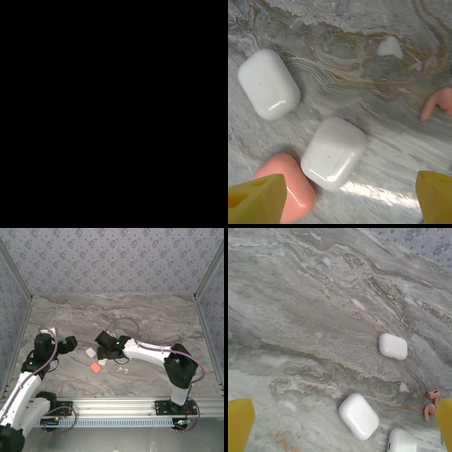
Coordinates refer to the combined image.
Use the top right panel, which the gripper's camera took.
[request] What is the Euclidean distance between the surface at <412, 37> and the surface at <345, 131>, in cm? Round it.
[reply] I'd say 10 centimetres.
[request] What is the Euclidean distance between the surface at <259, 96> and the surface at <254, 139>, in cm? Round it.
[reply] I'd say 5 centimetres.
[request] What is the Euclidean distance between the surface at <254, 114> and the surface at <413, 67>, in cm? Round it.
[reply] I'd say 16 centimetres.
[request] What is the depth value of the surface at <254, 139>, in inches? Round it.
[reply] I'd say 7 inches.
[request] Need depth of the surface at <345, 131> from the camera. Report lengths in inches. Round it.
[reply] Roughly 6 inches.
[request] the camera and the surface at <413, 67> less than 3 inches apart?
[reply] no
